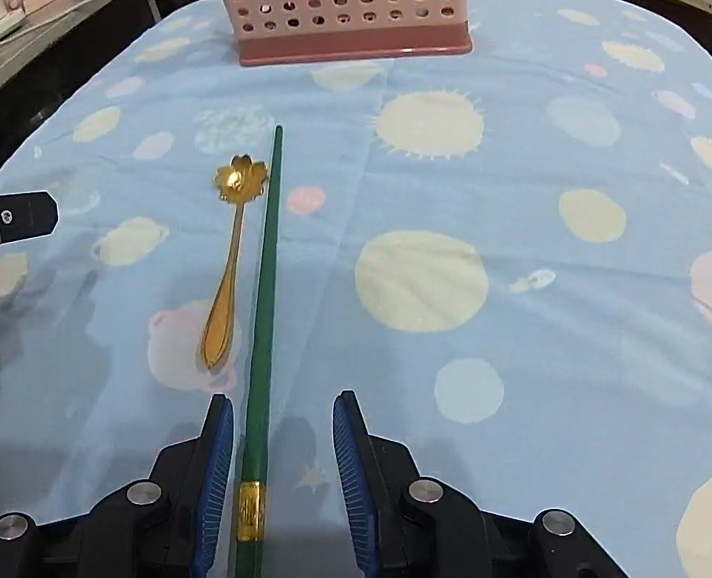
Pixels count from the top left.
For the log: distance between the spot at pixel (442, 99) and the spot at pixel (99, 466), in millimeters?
around 264mm

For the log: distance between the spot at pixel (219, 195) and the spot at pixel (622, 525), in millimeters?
around 233mm

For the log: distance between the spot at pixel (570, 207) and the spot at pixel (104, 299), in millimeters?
around 228mm

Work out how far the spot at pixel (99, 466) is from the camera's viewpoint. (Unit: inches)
around 5.5in

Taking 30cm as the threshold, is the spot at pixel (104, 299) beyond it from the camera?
no

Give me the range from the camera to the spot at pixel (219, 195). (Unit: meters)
around 0.223m

